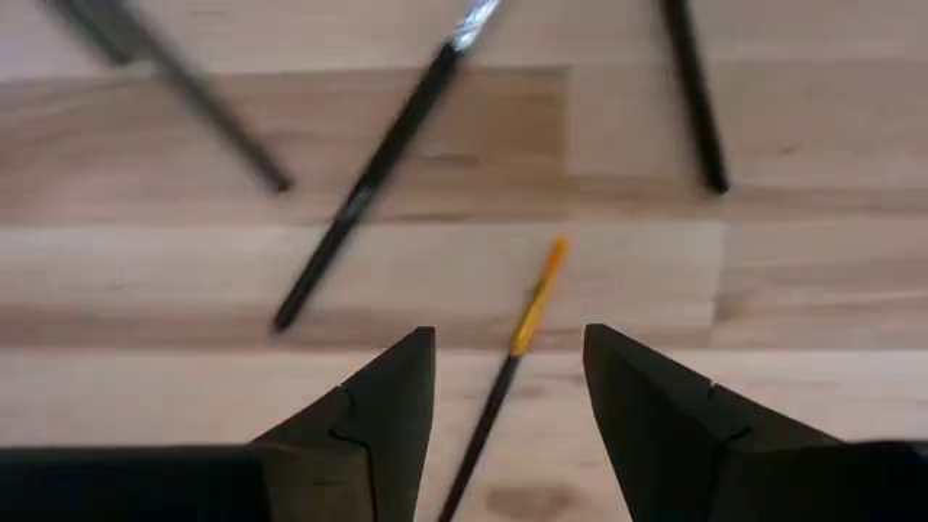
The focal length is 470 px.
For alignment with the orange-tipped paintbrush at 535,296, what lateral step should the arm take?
right by 0.9 cm
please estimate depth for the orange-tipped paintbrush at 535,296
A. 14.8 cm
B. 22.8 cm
A
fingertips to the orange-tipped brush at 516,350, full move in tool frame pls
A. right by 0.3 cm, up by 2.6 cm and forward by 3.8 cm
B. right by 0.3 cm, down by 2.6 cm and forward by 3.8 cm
B
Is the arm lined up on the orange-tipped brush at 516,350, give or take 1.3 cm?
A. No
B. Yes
A
